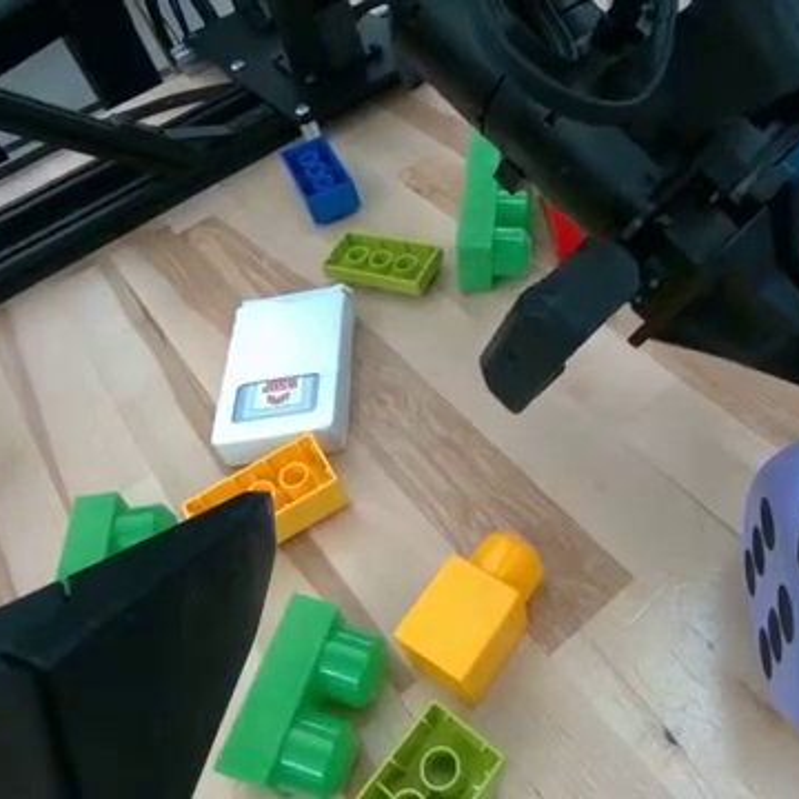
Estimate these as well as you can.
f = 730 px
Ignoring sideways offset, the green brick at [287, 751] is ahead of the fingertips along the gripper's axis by 88 mm.
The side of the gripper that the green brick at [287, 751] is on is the left.
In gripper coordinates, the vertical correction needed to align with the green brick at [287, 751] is 137 mm down.
